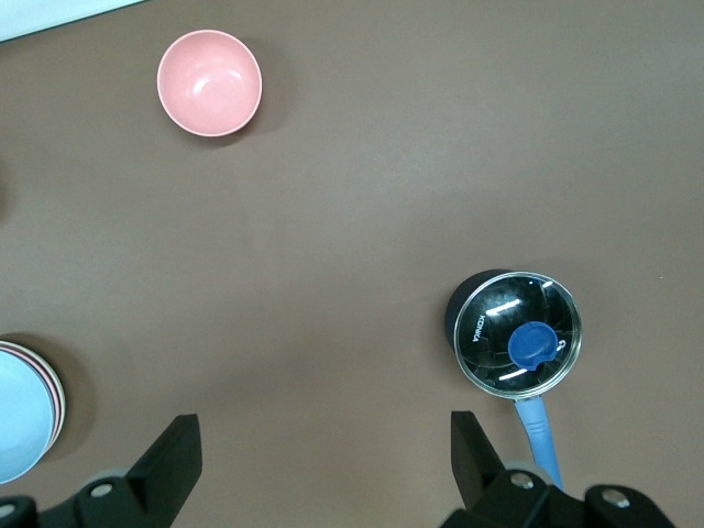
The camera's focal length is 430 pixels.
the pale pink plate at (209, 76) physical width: 0.138m
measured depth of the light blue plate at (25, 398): 0.615m
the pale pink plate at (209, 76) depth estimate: 0.598m
